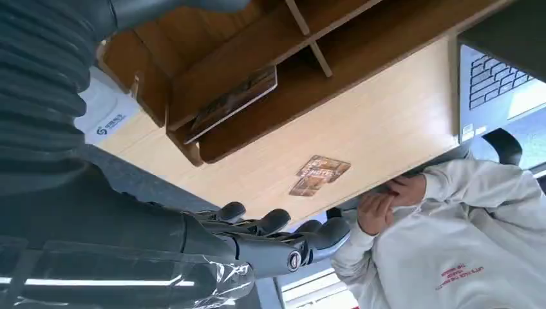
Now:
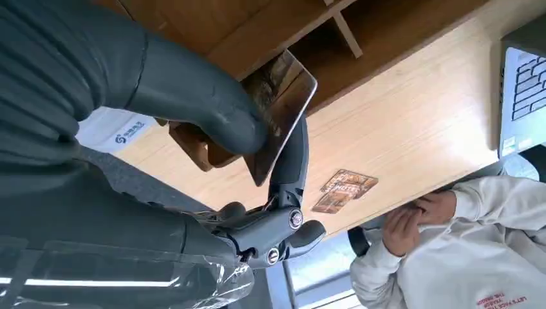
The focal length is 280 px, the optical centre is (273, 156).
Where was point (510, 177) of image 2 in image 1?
[474, 160]
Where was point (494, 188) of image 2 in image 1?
[460, 171]
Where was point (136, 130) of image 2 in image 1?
[117, 122]
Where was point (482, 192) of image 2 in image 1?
[449, 174]
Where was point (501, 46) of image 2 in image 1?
[457, 44]
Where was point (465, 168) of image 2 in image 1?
[430, 152]
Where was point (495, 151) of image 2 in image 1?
[456, 136]
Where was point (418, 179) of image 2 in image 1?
[388, 164]
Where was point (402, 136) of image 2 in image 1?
[370, 125]
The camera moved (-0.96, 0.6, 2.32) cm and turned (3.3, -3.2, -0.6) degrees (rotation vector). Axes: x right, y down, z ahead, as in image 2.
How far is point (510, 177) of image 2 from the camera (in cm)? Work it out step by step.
Match in image 1: (474, 160)
Lens distortion: small
With the camera's turn undone = (474, 160) rotated by (-3.3, 3.2, 0.6) degrees = (499, 179)
Parallax in x = 499 - 510 = -11 px
Pixels from centre = 499 - 273 = 226 px
Depth = (focal length · move right - pixels from centre · move ahead) / parallax = (280 · (-0.96) - 226 · 2.32) / (-11) = (-268.8 - 524.32) / (-11) = -793.12 / (-11) = 72.1 cm
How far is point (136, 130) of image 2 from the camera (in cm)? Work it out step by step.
Match in image 1: (117, 122)
Lens distortion: small
With the camera's turn undone = (117, 122) rotated by (-3.3, 3.2, 0.6) degrees = (138, 138)
Parallax in y = 138 - 130 = 8 px, too small to triangulate
Depth ≈ 26.5 cm
